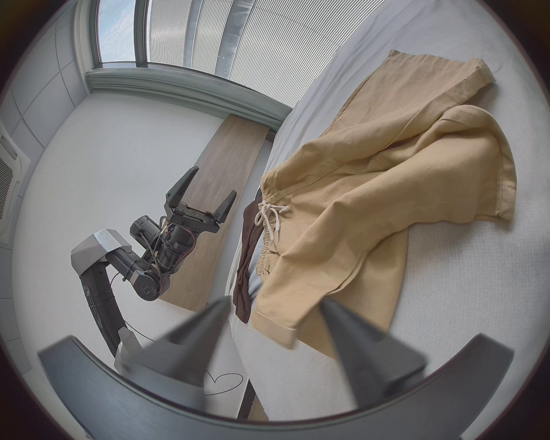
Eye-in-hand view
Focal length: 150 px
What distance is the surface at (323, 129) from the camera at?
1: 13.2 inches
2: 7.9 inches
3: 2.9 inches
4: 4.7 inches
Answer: 1
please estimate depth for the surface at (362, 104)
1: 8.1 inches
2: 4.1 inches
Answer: 1
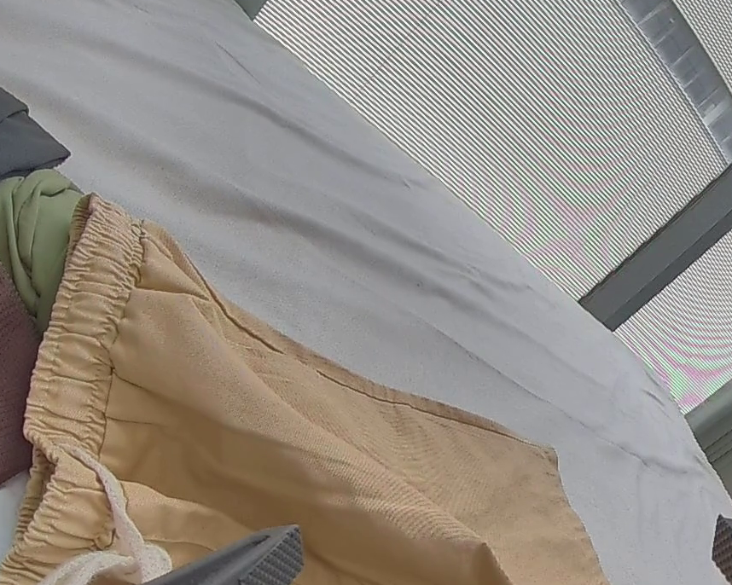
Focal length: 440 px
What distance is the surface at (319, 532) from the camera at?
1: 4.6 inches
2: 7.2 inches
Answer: 2
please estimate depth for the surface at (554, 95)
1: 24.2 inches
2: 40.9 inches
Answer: 2
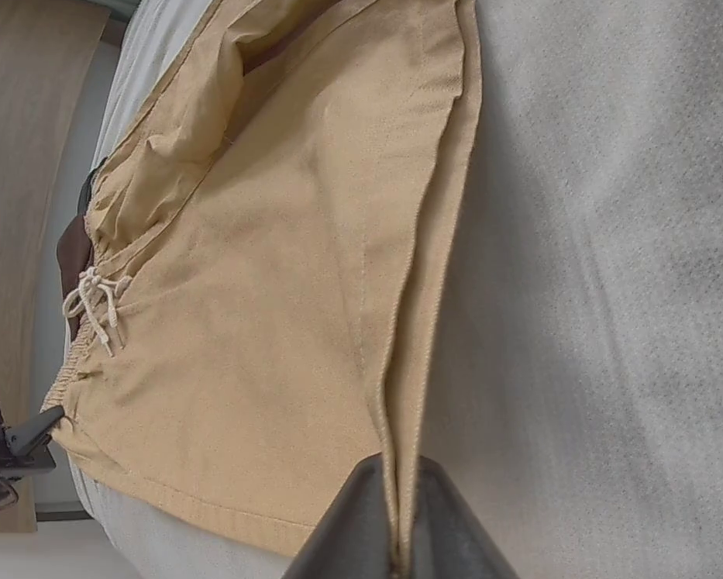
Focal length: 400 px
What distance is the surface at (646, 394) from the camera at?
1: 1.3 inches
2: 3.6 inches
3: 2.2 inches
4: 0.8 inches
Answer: 2
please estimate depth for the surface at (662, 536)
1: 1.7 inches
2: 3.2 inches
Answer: 2
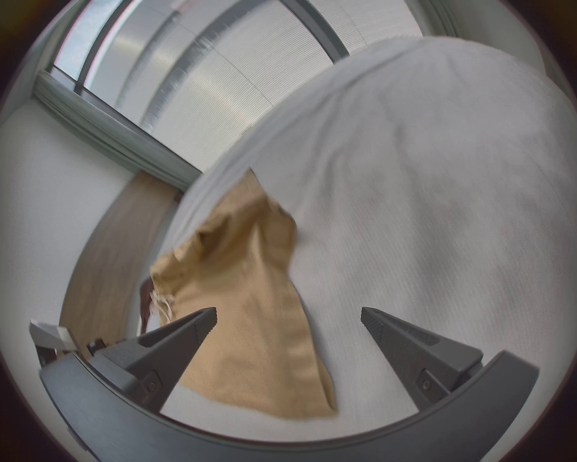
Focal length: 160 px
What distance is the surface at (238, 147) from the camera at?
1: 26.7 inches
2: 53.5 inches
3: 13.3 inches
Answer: 1
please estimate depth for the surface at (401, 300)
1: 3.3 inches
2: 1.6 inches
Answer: 1
